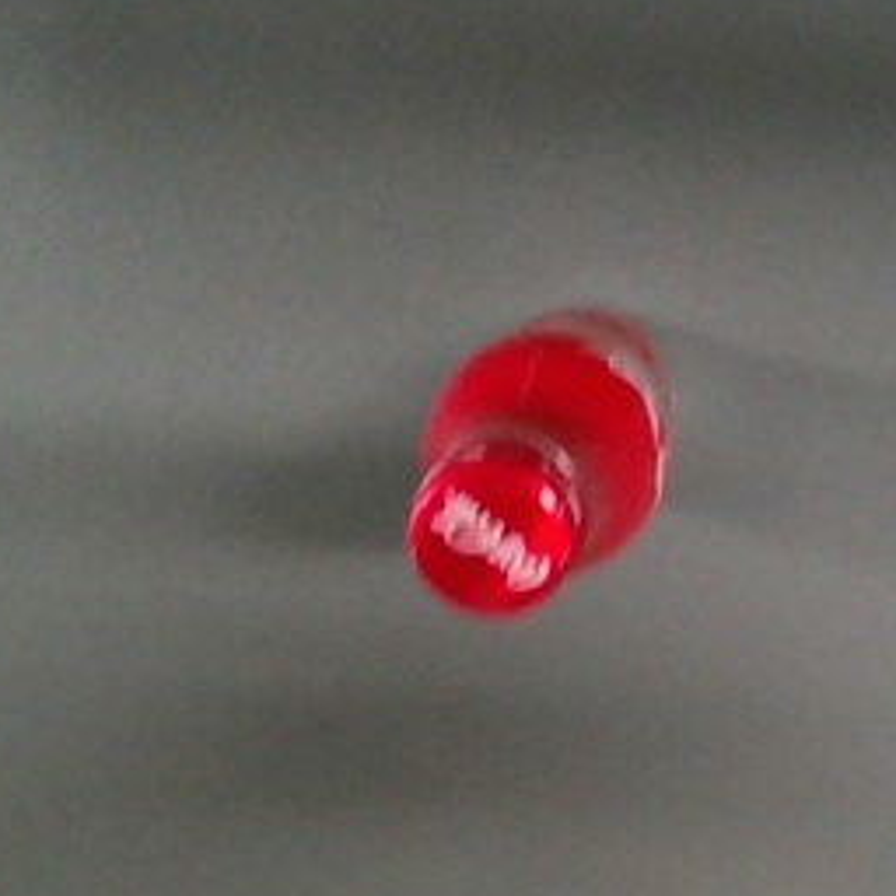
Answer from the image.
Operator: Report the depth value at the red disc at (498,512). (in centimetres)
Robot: 20.9 centimetres
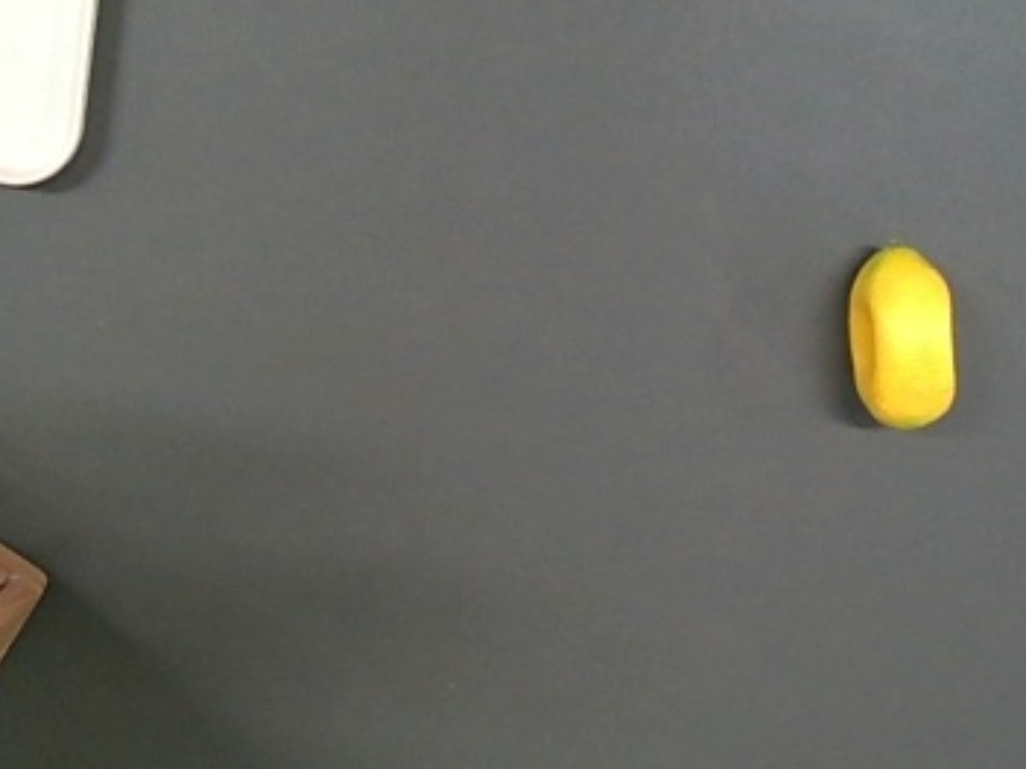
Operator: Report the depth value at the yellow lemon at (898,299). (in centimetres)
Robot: 50.5 centimetres
